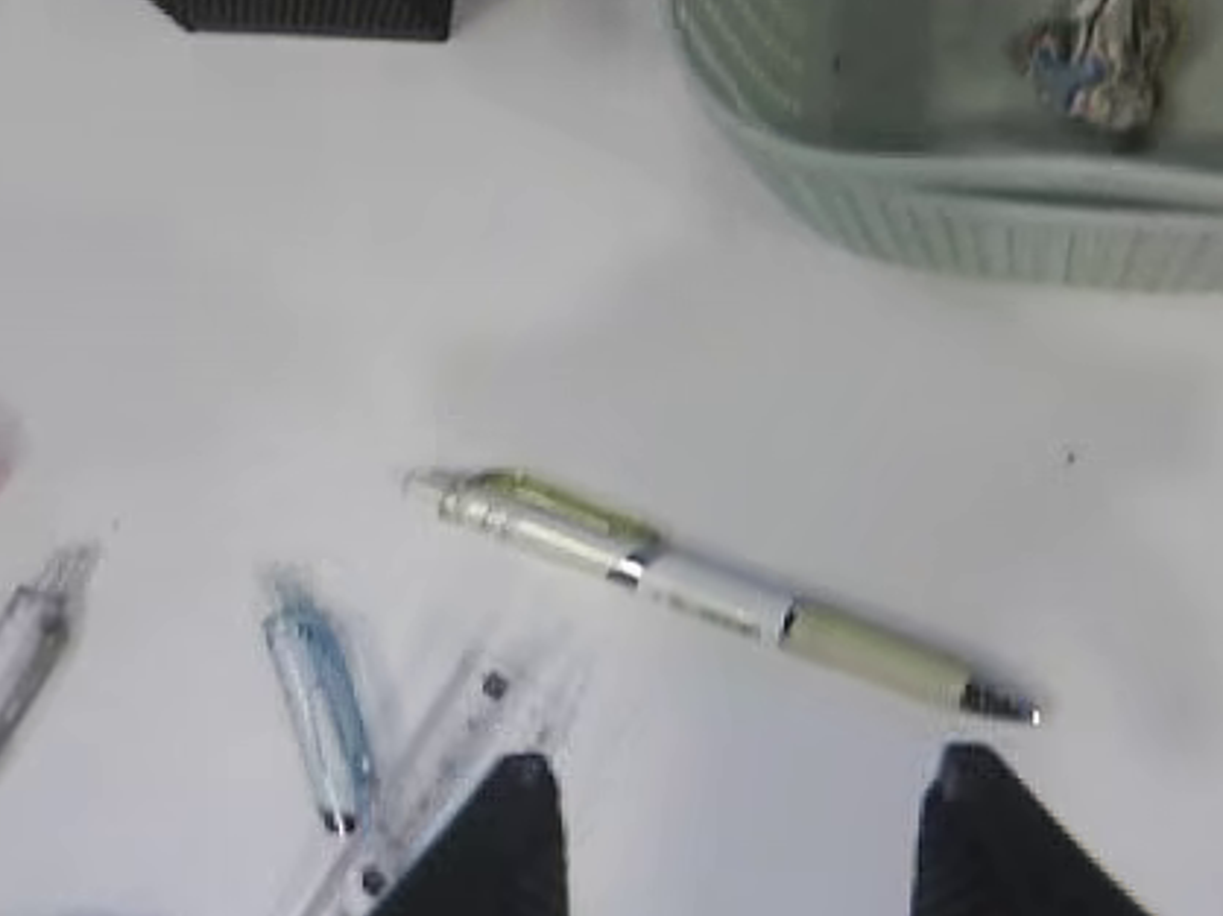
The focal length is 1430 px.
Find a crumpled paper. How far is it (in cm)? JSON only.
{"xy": [1104, 48], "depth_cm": 30.8}
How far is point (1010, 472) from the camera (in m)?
0.307
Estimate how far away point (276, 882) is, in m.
0.319
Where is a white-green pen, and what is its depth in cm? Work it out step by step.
Position in the image: (724, 598)
Opposite edges: (424, 471), (1040, 721)
Size in the image = sqrt((1040 - 424)^2 + (721 - 471)^2) = 665 px
True size ≈ 14.7 cm
Distance from the camera = focal length * true size / size in the image = 1430 * 14.7 / 665 = 31.6 cm
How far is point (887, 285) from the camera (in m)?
0.320
